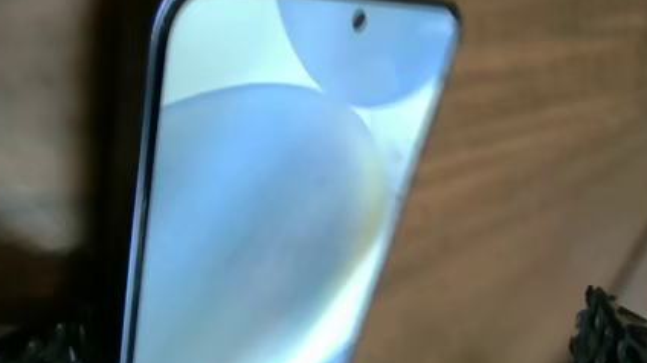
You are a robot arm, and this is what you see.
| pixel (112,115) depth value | 8.2 centimeters |
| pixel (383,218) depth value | 12.8 centimeters |
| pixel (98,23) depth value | 7.4 centimeters |
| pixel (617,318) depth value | 8.2 centimeters |
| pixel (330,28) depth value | 8.7 centimeters |
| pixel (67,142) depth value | 8.0 centimeters |
